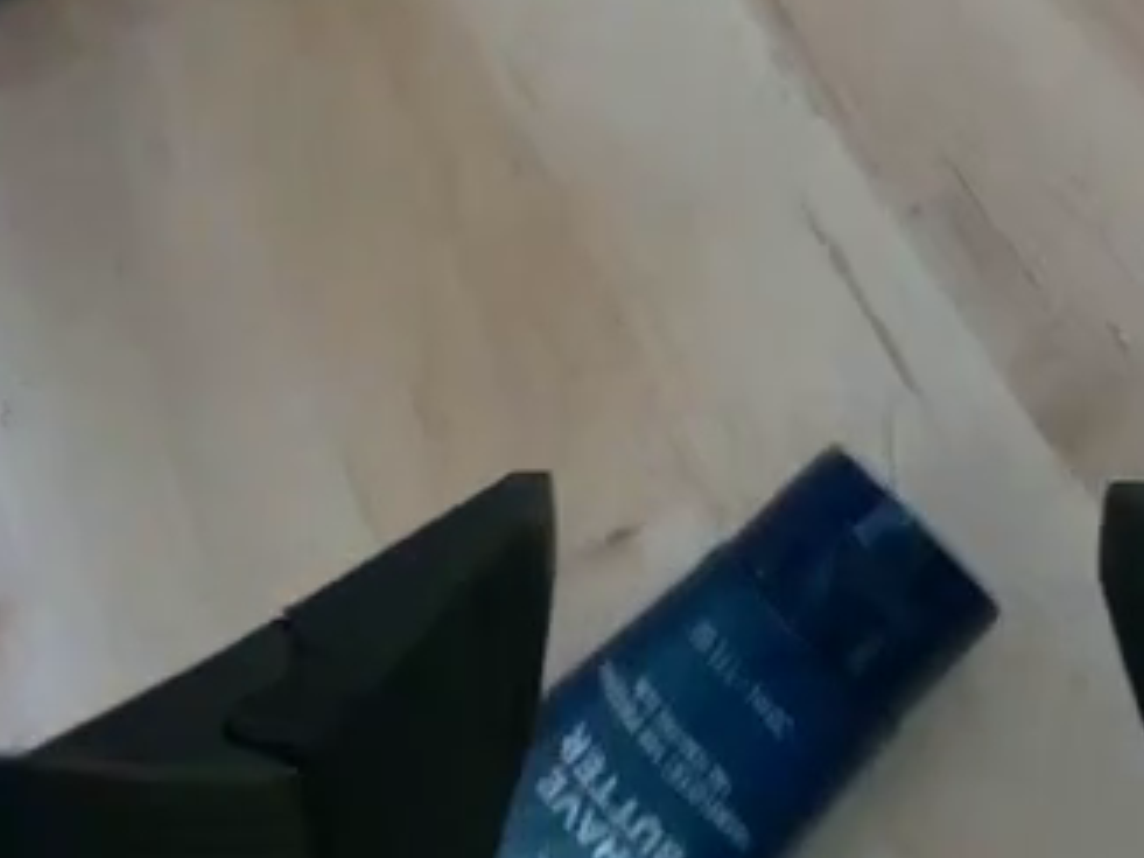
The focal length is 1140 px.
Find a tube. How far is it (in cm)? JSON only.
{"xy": [736, 705], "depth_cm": 12.3}
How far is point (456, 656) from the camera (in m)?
0.079
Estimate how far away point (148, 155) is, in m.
0.187
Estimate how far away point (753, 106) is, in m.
0.182
